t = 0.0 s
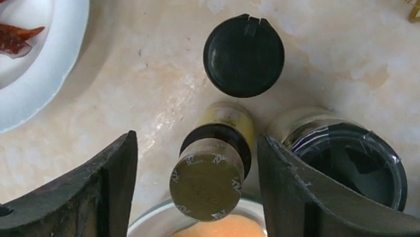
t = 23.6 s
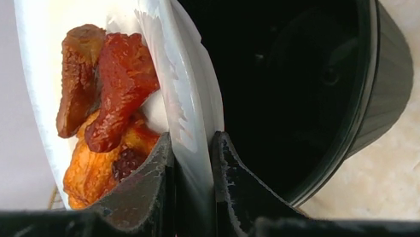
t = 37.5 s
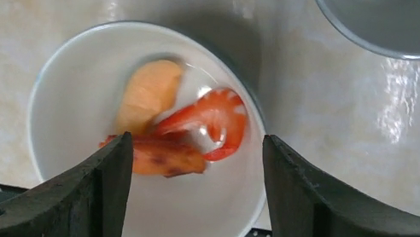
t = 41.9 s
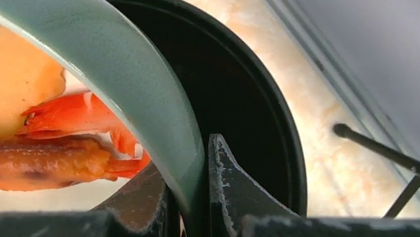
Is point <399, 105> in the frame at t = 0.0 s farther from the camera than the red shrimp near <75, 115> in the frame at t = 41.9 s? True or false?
True
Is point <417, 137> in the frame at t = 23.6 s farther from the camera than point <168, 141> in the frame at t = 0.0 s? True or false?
True
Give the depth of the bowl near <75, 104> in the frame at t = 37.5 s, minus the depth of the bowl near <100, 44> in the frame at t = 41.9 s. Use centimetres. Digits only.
16.7
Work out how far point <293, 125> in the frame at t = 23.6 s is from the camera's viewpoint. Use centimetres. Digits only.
47.7
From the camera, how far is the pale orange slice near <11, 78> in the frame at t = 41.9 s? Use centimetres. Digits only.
15.2
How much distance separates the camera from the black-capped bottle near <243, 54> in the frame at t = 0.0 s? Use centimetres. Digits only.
18.2
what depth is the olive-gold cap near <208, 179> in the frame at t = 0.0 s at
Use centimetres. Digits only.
14.1
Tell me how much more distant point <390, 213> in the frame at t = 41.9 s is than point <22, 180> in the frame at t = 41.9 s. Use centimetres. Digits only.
25.0
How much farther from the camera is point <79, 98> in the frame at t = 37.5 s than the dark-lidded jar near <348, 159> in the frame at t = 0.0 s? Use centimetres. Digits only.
8.0
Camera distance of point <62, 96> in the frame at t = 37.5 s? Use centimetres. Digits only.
24.1
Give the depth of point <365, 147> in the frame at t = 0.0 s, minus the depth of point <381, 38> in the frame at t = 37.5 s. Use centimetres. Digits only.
3.6
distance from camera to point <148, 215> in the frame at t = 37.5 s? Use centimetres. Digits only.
27.1
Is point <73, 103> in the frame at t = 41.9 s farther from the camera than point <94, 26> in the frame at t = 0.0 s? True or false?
False
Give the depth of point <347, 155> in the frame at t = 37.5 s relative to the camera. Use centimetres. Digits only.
26.2
